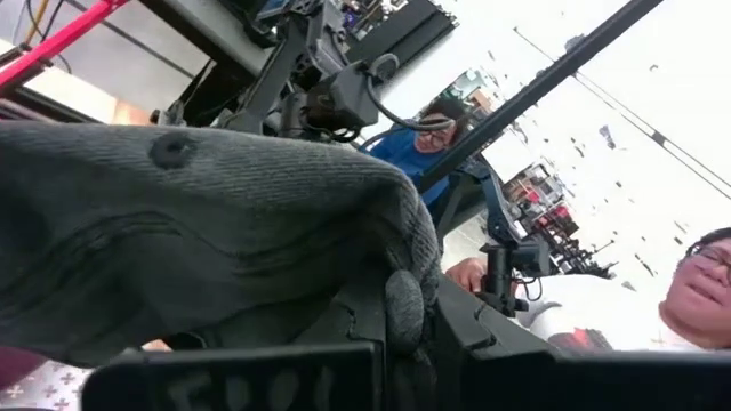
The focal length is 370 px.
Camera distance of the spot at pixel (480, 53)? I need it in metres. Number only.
4.36
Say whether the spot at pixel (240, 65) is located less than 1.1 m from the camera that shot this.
Yes.
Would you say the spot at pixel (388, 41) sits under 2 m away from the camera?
No.
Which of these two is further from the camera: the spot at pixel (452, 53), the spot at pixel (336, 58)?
spot at pixel (452, 53)
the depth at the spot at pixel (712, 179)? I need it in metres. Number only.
2.91
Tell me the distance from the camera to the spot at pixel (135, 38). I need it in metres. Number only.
2.27
